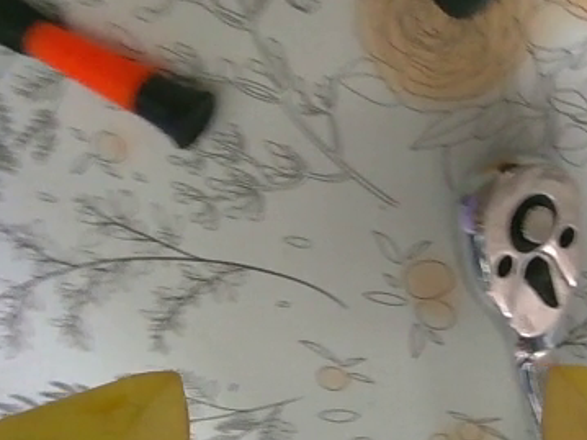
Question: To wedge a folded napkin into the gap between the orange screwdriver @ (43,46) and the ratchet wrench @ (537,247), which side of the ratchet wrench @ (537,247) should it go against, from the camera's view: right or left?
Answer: left

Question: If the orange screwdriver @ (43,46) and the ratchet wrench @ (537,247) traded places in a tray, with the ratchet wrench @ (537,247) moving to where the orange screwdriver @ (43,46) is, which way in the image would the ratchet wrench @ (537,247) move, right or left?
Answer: left

